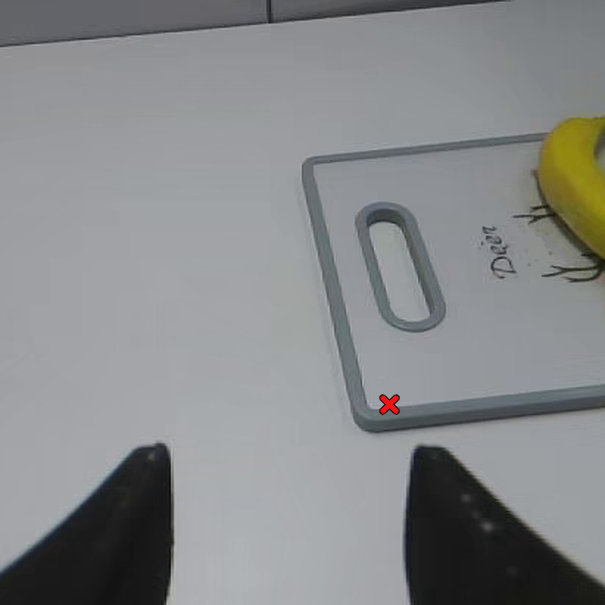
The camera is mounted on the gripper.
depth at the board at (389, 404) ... 15.1 inches
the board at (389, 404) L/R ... right
